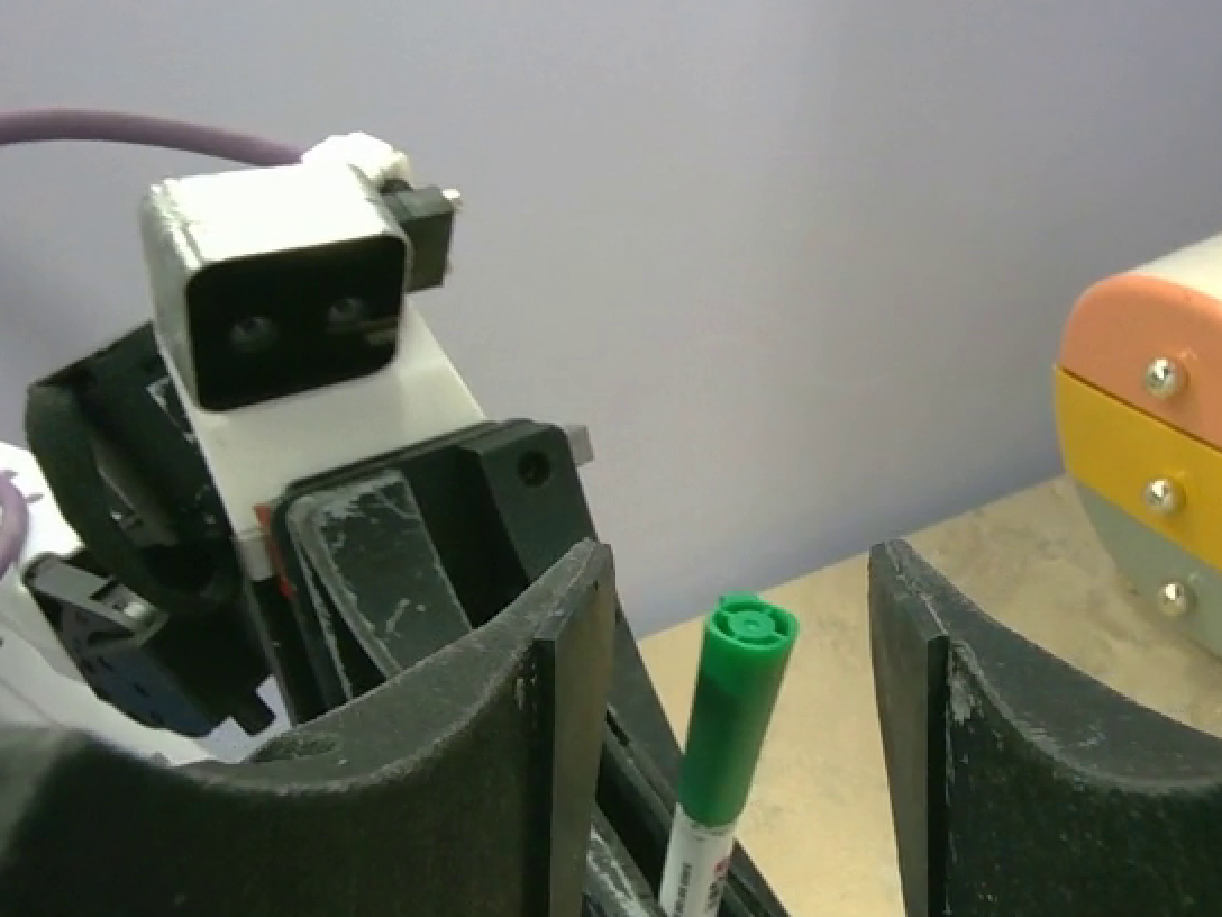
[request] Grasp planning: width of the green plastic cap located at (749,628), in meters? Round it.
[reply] Roughly 0.01m.
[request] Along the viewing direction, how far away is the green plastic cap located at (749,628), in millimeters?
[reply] Roughly 128mm.
